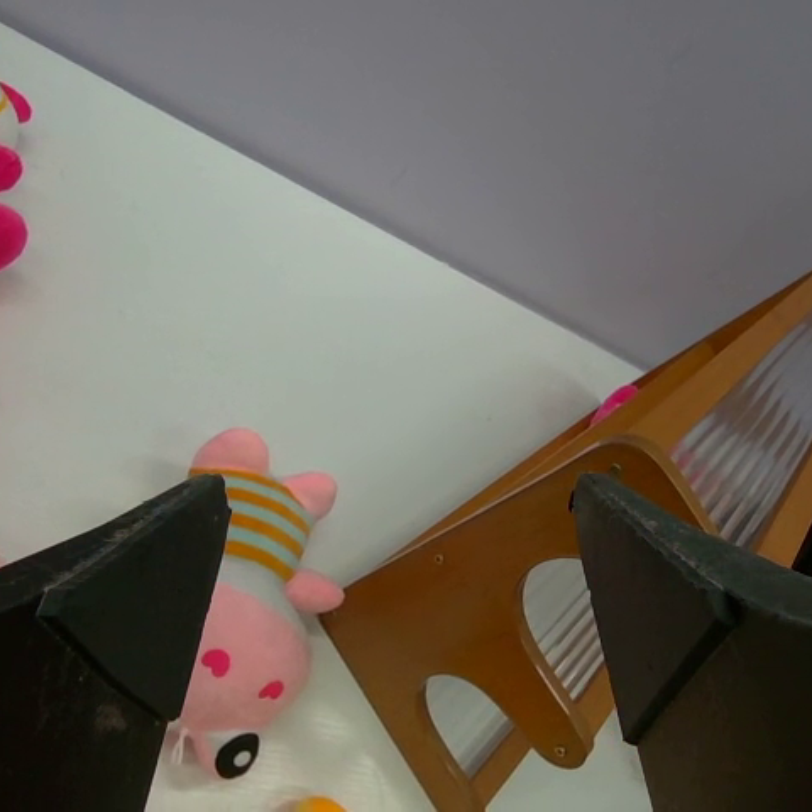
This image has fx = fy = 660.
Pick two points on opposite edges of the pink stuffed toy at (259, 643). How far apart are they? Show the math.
True size ≈ 17.7 cm
Opposite edges: (251, 765), (271, 475)
Size in the image = √((271 − 251)² + (765 − 475)²) = 291 px
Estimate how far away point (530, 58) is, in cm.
58.2
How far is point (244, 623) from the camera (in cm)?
36.5
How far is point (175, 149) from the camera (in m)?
0.610
